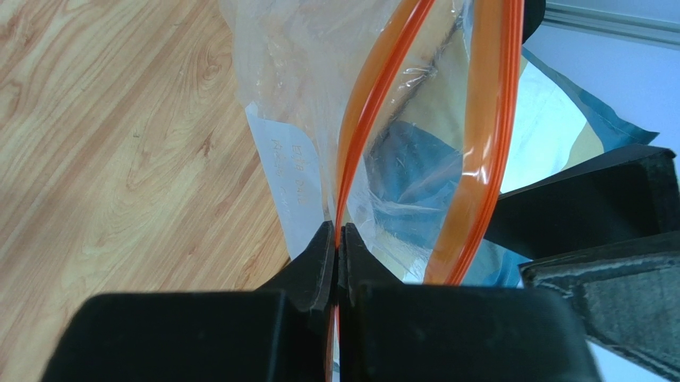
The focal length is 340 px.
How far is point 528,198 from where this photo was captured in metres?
0.140

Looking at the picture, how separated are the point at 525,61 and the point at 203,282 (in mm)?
550

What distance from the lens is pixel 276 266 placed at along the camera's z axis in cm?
47.9

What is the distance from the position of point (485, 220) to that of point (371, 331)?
120 mm

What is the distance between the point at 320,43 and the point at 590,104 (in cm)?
51.5

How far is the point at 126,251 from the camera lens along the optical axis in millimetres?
282

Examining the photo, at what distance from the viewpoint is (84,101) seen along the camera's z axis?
0.697 feet

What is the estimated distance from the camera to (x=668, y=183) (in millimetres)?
129

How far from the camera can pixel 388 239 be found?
0.472 meters

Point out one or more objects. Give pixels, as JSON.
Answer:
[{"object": "orange-red zipper", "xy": [375, 104]}, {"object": "white label", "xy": [279, 171]}]

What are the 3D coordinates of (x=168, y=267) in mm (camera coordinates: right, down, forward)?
(-160, 75, 326)

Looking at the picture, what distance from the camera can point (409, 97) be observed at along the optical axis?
561 millimetres

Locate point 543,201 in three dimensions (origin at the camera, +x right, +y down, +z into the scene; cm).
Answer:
(8.5, 0.5, 13.9)

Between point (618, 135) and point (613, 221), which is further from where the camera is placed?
point (618, 135)

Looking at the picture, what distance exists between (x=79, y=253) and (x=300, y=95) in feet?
0.765

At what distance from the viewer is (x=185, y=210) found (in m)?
0.312

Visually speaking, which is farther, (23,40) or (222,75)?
(222,75)

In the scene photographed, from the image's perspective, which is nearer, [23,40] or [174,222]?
[23,40]
